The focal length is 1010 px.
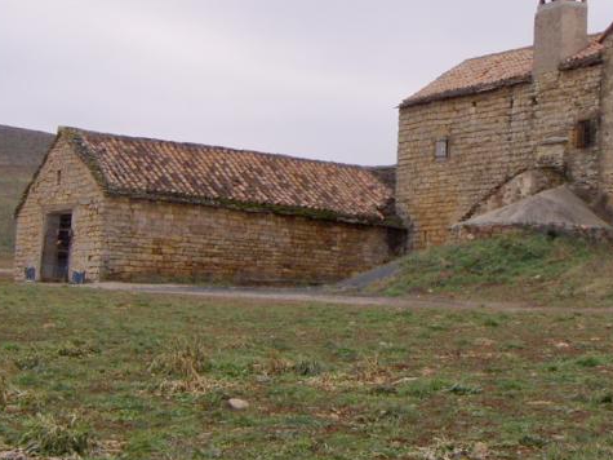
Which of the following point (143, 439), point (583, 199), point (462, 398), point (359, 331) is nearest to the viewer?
point (143, 439)

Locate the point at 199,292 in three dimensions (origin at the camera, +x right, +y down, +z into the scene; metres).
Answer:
(-2.26, 1.31, 21.67)

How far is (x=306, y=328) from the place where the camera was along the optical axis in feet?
42.1

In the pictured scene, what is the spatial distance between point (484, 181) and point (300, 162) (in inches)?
259

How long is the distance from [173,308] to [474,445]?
1017cm

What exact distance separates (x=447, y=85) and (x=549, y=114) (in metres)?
4.65

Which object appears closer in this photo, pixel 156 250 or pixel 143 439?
pixel 143 439

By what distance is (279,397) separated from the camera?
795 cm

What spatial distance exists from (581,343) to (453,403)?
3.97 m

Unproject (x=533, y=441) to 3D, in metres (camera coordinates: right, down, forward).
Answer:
(1.42, 1.32, 6.38)

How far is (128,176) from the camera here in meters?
25.9

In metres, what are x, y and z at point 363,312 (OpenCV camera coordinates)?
(0.86, 1.23, 15.32)

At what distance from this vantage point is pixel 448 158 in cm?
2872

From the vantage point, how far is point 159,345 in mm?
10599

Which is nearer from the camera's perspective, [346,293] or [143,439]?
[143,439]

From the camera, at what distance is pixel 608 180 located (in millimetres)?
23776

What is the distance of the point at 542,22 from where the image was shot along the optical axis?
2599 cm

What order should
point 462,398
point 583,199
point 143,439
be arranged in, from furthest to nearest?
point 583,199, point 462,398, point 143,439

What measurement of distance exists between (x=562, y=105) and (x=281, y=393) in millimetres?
18822

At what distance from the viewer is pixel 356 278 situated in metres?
24.4

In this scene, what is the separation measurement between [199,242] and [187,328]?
1399 cm

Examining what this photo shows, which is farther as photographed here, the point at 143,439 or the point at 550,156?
the point at 550,156

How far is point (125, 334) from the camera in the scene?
1169 cm
